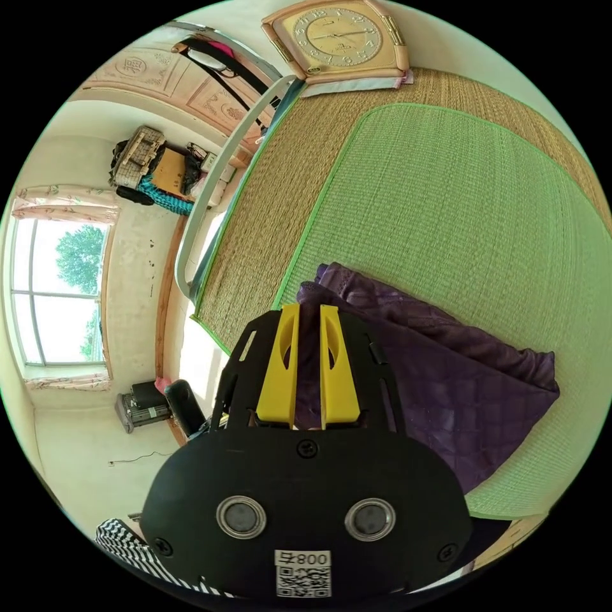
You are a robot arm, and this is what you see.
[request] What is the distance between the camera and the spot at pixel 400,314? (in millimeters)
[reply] Maybe 166 millimeters.
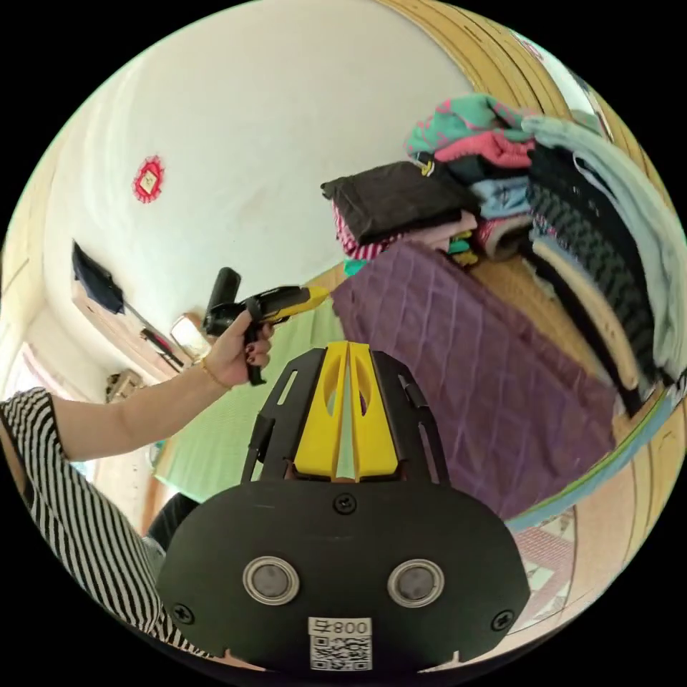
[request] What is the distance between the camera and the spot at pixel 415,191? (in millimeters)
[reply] Maybe 281 millimeters.
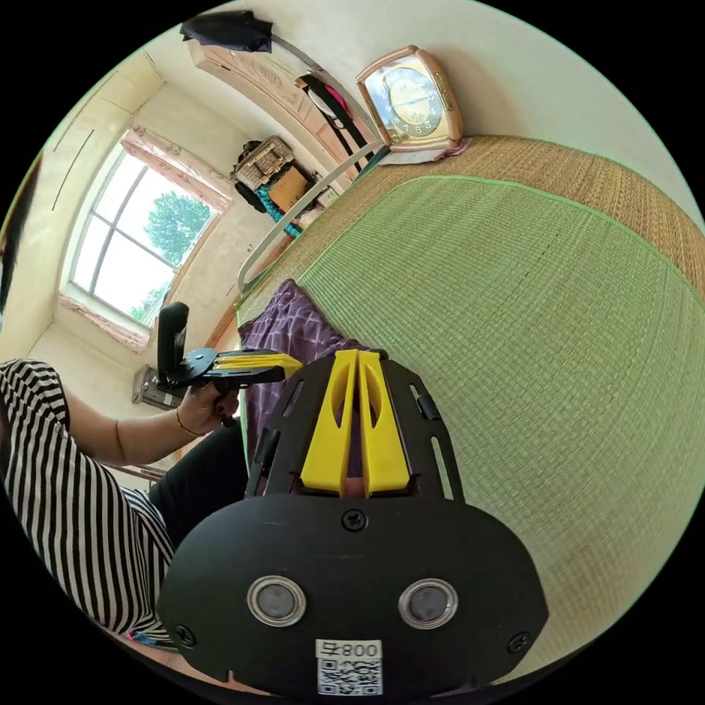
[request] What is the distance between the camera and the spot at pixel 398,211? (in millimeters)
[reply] Maybe 331 millimeters.
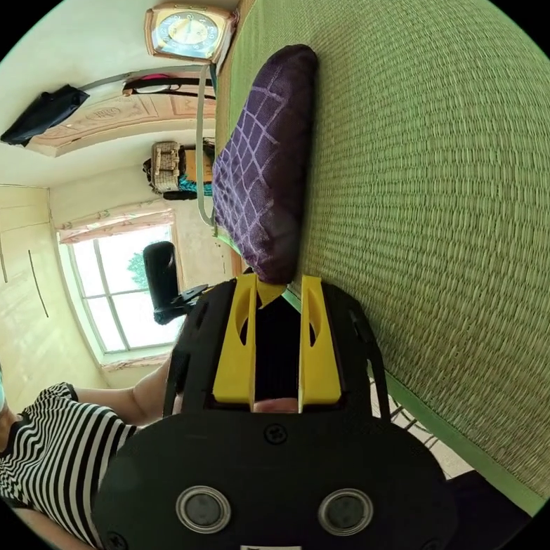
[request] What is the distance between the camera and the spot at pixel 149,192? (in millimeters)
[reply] Maybe 1901 millimeters.
